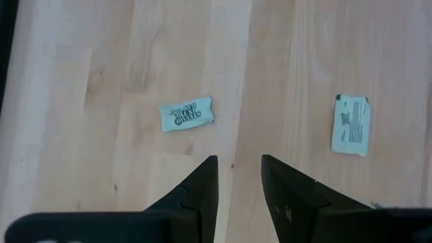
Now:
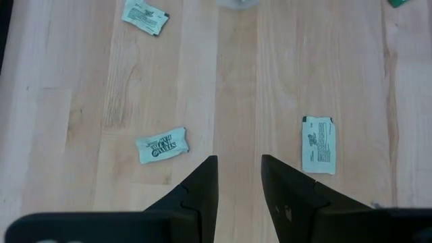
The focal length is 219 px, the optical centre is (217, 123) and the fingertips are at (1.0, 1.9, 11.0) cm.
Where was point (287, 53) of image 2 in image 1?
[326, 25]
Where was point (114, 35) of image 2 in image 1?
out of view
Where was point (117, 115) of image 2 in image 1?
[139, 80]
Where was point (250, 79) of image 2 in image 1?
[283, 49]
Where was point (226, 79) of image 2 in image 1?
[258, 49]
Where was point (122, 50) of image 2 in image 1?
[147, 9]
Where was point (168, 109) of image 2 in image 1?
[194, 76]
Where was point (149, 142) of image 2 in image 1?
[173, 110]
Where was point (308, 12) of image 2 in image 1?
out of view
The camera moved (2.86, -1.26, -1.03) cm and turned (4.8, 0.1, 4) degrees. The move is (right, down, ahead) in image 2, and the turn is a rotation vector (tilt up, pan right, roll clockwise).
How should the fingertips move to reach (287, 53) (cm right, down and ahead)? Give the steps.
In image 1: (326, 25)
Lens distortion: small
Without the rotation = (326, 25) rotated by (-4.8, -0.1, -4) degrees = (316, 39)
Parallax in x = 316 − 287 = 29 px
Pixels from centre = 316 − 217 = 99 px
Depth = (focal length × move right − pixels from centre × move ahead) / parallax = (219 × 2.86 − 99 × (-1.03)) / 29 = (626.34 − (-101.97)) / 29 = 728.31 / 29 = 25.1 cm
Right of the camera = (x − centre x) × depth / focal length = (287 − 217) × 25.1 / 219 = 8.0 cm
Down from the camera = (y − centre y) × depth / focal length = (53 − 123) × 25.1 / 219 = -8.0 cm
From the fingertips = (right, down, depth) − fingertips = (8.0, -8.0, 25.1) − (1.0, 1.9, 11.0) = (7.0, -9.9, 14.1) cm
Would the fingertips close on that exact spot? no
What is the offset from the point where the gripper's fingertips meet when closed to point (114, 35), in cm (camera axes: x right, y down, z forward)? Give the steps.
In image 1: out of view, so can't triangulate
Estimated depth ≈ 27.8 cm
Right of the camera ≈ -13.2 cm
Down from the camera ≈ -11.3 cm
From the fingertips = (right, down, depth) − fingertips = (-13.2, -11.3, 27.8) − (1.0, 1.9, 11.0) = (-14.2, -13.2, 16.8) cm
Would the fingertips close on that exact spot? no
